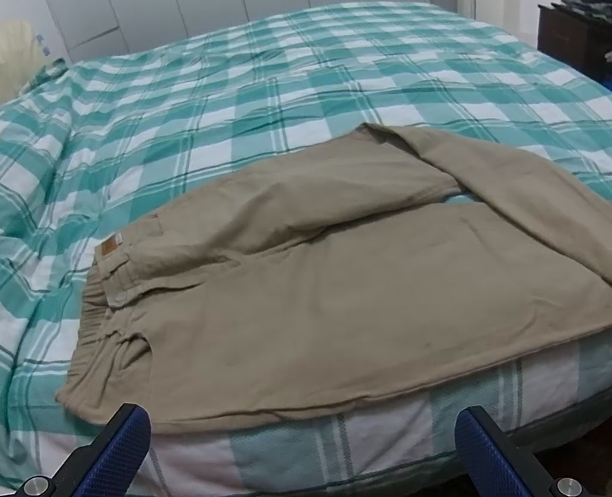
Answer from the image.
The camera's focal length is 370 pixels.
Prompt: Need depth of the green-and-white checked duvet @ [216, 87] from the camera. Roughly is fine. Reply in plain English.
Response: I'd say 92cm.

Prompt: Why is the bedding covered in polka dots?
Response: The bedding has a checked pattern, not polka dots.

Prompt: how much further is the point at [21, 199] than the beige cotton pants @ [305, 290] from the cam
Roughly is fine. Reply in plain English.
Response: Around 18cm, I think.

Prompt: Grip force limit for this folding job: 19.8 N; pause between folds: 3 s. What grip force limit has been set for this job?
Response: 19.8 N

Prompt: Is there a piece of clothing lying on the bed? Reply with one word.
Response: Yes

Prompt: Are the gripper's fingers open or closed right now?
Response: The gripper is open, with its two fingers wide apart.

